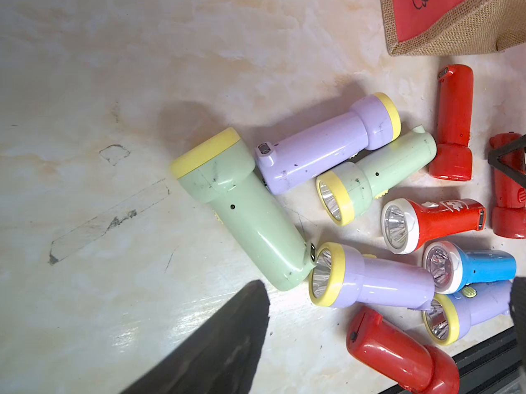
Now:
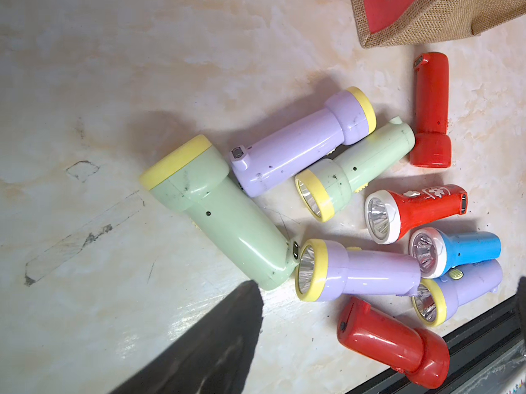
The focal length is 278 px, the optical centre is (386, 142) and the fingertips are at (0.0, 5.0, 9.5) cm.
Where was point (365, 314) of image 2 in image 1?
[376, 325]
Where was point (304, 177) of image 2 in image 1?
[327, 178]
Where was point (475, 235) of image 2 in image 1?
[490, 253]
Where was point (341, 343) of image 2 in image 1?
[350, 353]
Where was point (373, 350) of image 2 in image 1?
[382, 363]
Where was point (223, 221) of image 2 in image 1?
[245, 216]
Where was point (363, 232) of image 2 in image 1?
[379, 240]
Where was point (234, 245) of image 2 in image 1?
[254, 241]
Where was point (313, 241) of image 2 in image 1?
[330, 244]
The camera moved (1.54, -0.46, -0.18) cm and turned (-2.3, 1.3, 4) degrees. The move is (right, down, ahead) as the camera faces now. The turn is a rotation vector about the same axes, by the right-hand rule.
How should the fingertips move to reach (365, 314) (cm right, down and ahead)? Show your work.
In image 1: (376, 325)
Lens distortion: small
With the camera's turn undone = (376, 325) rotated by (2.3, -1.3, -4) degrees = (382, 310)
Disparity in x = 382 - 365 = 17 px
Pixels from centre = 382 - 386 = -4 px
Depth = (focal length × move right - pixels from centre × move ahead) / disparity = (278 × 1.54 - (-4) × (-0.18)) / 17 = (428.12 - 0.72) / 17 = 427.4 / 17 = 25.1 cm
Right of the camera ≈ -2.0 cm
Down from the camera ≈ 14.6 cm
From the fingertips = (right, down, depth) - fingertips = (-2.0, 14.6, 25.1) - (0.0, 5.0, 9.5) = (-2.0, 9.6, 15.6) cm
Between the fingers? no
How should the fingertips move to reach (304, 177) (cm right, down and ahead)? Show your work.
In image 1: (327, 178)
Lens distortion: small
With the camera's turn undone = (327, 178) rotated by (2.3, -1.3, -4) degrees = (323, 171)
Disparity in x = 323 - 304 = 19 px
Pixels from centre = 323 - 386 = -63 px
Depth = (focal length × move right - pixels from centre × move ahead) / disparity = (278 × 1.54 - (-63) × (-0.18)) / 19 = (428.12 - 11.34) / 19 = 416.78 / 19 = 21.9 cm
Right of the camera ≈ -6.4 cm
Down from the camera ≈ 2.6 cm
From the fingertips = (right, down, depth) - fingertips = (-6.4, 2.6, 21.9) - (0.0, 5.0, 9.5) = (-6.4, -2.4, 12.4) cm
Between the fingers? no
